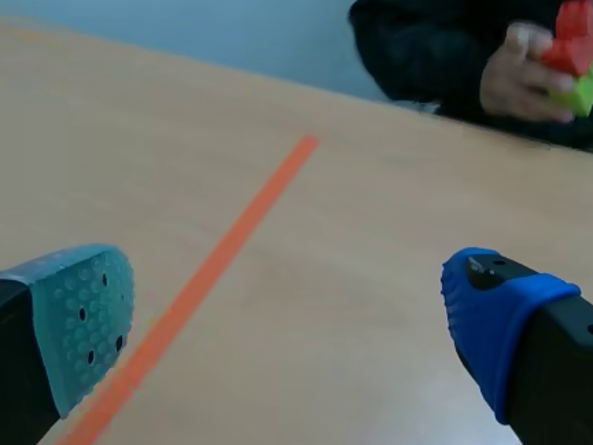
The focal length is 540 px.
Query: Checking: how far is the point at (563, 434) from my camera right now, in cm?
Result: 8.5 cm
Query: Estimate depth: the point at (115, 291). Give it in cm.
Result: 13.2 cm
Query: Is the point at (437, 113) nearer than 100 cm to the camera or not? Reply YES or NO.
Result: YES
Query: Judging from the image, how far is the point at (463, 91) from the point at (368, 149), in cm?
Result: 14.4 cm
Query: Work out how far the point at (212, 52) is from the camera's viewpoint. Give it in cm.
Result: 106.4 cm
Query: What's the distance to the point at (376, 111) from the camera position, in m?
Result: 0.629 m
